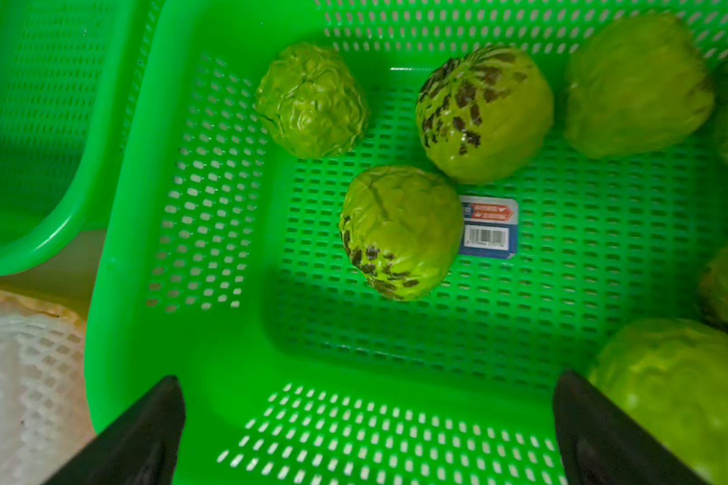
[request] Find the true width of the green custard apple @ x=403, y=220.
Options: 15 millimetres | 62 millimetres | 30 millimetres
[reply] 62 millimetres
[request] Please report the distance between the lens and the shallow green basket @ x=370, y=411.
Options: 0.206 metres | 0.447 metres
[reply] 0.206 metres
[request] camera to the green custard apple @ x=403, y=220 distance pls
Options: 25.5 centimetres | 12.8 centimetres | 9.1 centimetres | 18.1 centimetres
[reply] 18.1 centimetres
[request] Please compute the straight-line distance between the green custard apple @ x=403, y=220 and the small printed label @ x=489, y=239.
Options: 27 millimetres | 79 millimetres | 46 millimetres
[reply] 79 millimetres
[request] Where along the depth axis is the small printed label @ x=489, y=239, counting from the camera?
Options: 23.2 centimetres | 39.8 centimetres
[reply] 23.2 centimetres
